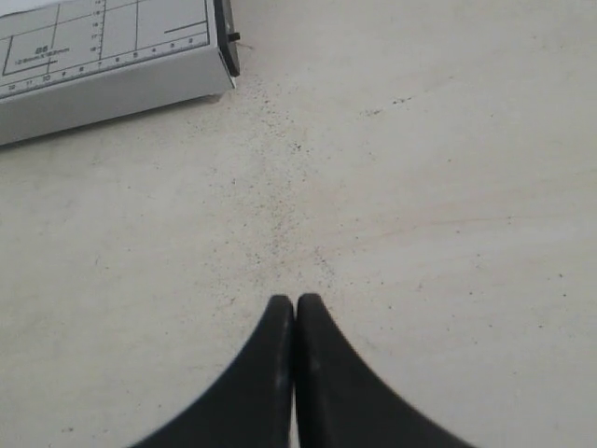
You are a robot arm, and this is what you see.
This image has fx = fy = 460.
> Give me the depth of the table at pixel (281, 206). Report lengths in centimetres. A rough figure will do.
22
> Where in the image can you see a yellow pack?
No yellow pack in view.
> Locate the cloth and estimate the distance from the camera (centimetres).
Can't see any cloth.
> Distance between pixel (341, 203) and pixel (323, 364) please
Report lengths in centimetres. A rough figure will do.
14
